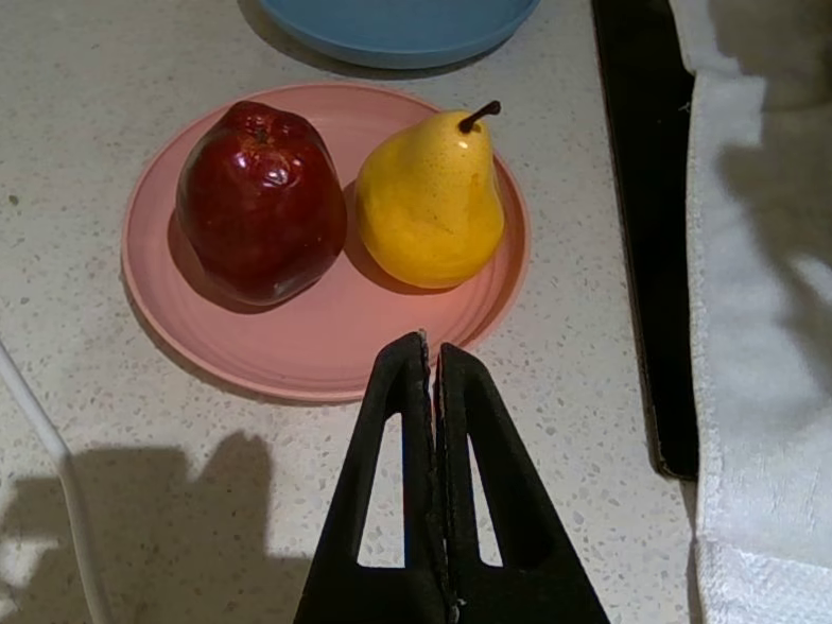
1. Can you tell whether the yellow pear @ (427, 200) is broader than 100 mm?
no
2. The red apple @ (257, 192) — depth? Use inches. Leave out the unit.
10.7
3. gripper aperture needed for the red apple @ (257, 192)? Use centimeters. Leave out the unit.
6.8
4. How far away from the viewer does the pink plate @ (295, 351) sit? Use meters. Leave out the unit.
0.324
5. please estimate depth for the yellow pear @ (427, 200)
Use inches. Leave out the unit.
11.5
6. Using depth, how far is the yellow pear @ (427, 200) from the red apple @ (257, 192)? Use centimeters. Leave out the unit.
7.1
